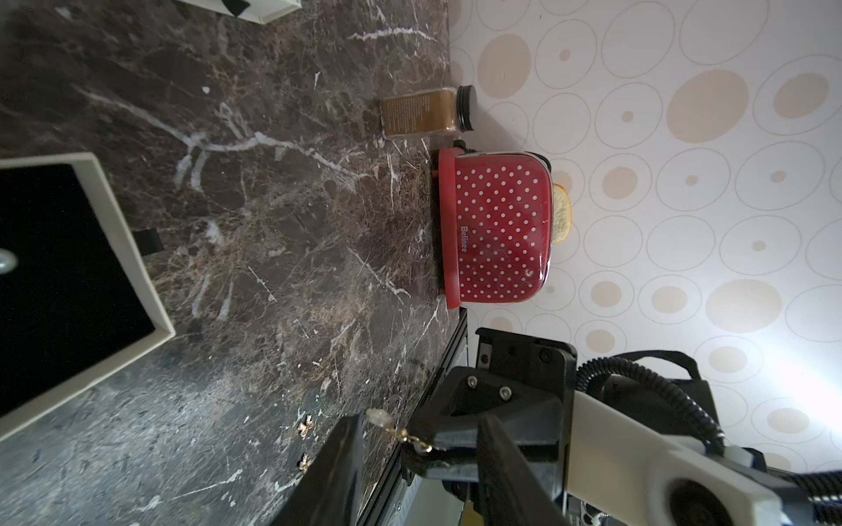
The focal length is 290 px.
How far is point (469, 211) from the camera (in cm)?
49.6
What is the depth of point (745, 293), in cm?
56.0
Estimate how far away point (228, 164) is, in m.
0.184
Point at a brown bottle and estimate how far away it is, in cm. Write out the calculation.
Pixel: (434, 112)
Opposite edges: (381, 115), (475, 108)
Span in the image = √((475 - 381)² + (115 - 108)²) = 94 px
Real span ≈ 10.6 cm
Depth = focal length × real span / span in the image = 290 × 10.6 / 94 = 32.7 cm
